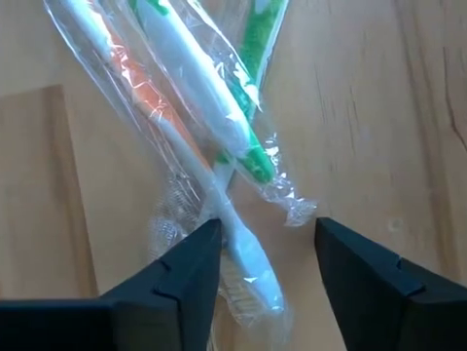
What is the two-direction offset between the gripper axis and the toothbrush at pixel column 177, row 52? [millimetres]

33 mm left and 57 mm up

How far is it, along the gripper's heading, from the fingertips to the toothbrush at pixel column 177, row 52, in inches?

0.7 in

